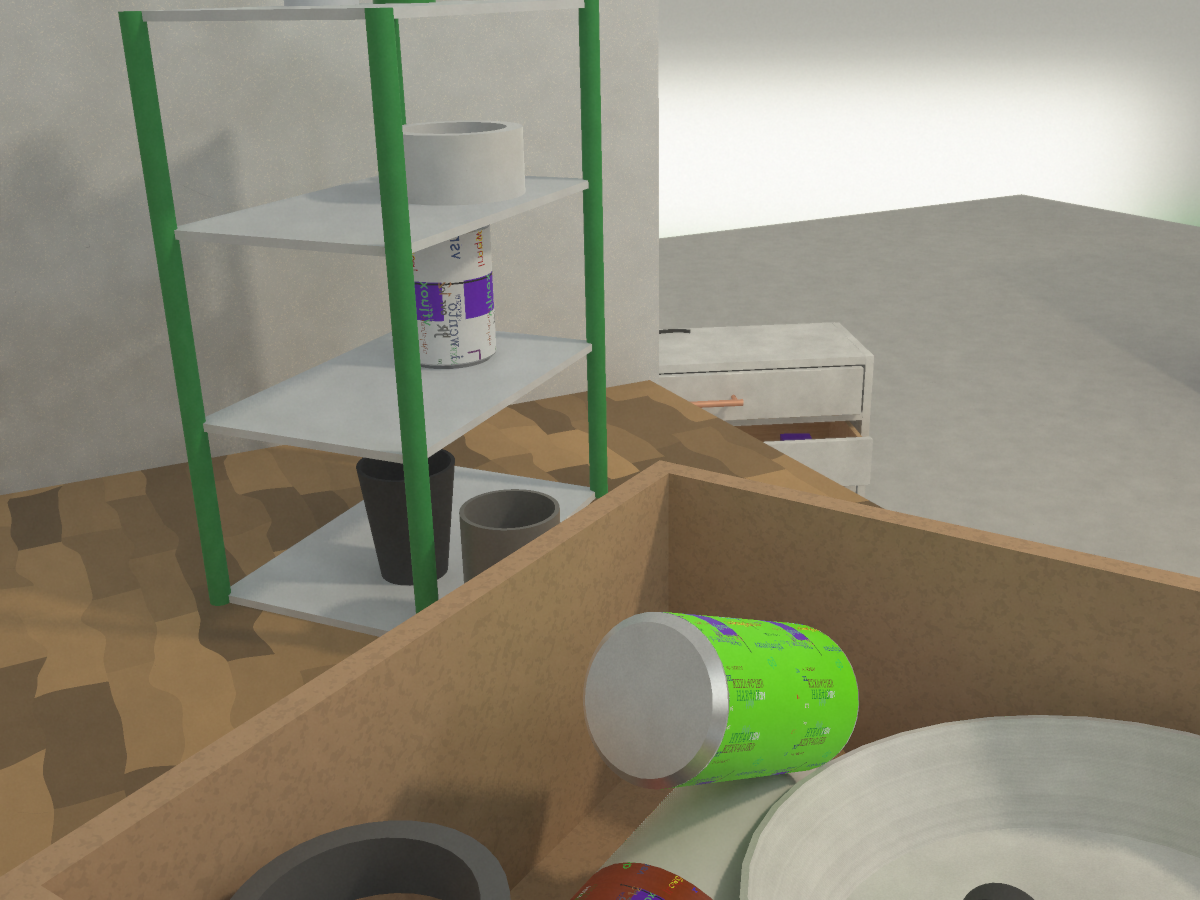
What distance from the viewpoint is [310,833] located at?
17.77 inches

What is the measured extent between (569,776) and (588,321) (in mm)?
459

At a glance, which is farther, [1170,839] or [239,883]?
[1170,839]

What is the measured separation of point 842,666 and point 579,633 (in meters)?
0.138

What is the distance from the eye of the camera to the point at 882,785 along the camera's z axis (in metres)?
0.533

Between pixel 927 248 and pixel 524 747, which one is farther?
pixel 927 248

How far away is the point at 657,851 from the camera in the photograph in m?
0.481

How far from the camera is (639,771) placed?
445 millimetres

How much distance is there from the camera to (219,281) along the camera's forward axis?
1097 mm

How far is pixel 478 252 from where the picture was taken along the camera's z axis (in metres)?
0.906

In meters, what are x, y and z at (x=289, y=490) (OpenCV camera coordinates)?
(-0.278, 0.036, 1.067)

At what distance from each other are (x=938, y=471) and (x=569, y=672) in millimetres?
2373

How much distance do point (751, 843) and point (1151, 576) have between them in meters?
0.213

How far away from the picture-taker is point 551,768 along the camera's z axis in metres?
0.595

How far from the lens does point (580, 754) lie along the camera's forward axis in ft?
2.028

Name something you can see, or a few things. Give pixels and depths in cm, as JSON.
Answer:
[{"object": "can", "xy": [716, 699], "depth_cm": 43.2}]

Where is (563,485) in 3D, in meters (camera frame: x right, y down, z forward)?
(-0.032, 0.031, 1.050)

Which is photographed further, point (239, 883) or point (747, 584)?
point (747, 584)
